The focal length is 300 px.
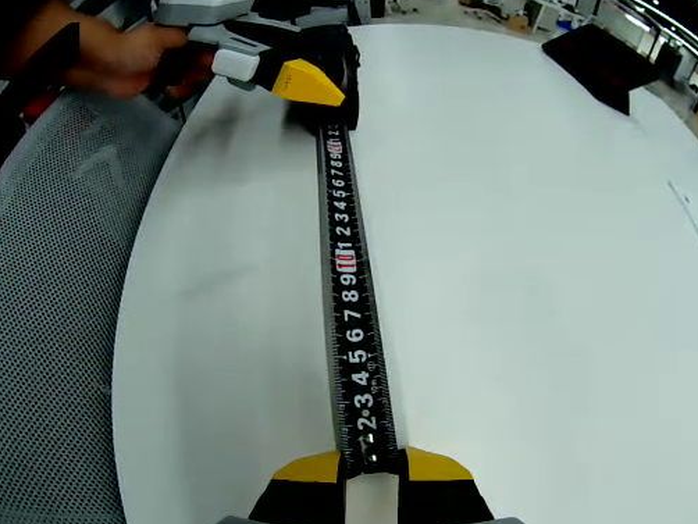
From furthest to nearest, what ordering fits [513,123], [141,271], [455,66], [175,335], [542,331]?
[455,66], [513,123], [141,271], [175,335], [542,331]

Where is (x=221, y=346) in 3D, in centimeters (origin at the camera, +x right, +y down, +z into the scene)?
(-7.0, 4.4, 14.6)

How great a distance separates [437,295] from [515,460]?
0.313 ft

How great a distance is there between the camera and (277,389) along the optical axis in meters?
0.131

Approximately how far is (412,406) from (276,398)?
0.066 m

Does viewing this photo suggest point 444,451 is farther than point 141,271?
No

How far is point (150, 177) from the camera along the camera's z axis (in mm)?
253

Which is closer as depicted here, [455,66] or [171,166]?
[171,166]

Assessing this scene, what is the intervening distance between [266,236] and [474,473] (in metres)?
0.174

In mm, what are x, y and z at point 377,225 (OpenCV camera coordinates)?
(16, -21, 172)

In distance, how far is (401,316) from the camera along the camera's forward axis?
0.144 metres

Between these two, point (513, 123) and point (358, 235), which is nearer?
point (358, 235)

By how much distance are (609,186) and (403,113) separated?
0.649 ft

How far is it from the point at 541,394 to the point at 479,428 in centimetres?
3.9

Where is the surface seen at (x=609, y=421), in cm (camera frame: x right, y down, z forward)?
(14.6, 8.4, 9.7)

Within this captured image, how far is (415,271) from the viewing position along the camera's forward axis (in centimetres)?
15.5

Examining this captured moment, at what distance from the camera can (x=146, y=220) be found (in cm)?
21.0

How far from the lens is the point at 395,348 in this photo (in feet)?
0.445

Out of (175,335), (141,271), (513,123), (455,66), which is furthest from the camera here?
(455,66)

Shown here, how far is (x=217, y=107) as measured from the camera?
0.955 feet

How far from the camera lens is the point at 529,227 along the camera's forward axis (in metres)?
0.164

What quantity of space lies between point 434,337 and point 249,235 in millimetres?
126

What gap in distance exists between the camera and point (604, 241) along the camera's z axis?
0.155 m
